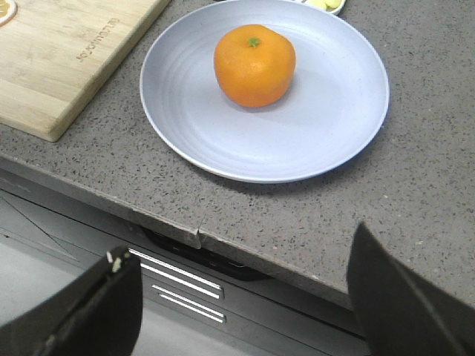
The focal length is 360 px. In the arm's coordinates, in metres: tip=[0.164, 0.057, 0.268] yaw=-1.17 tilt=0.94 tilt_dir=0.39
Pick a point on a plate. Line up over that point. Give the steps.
Plate: pixel (330, 113)
Spot straight below the gripper: (243, 346)
Error right in the image ≈ 0.089 m
Error up in the image ≈ 0.199 m
Image right, in the arm's axes = (cos(yaw), sin(yaw)) = (cos(-1.17), sin(-1.17)) = (0.390, -0.921)
Image up, in the arm's axes = (-sin(yaw), cos(yaw)) = (0.921, 0.390)
Move = error right × image right + error up × image up = 0.089 × (0.390, -0.921) + 0.199 × (0.921, 0.390) = (0.218, -0.004) m
New position = tip + move = (0.164, 0.057) + (0.218, -0.004) = (0.382, 0.053) m
Length of the move = √(0.218² + (-0.004)²) = 0.218 m
Lined up before moving (within 0.02 m)? 0.218 ≥ 0.02, so no
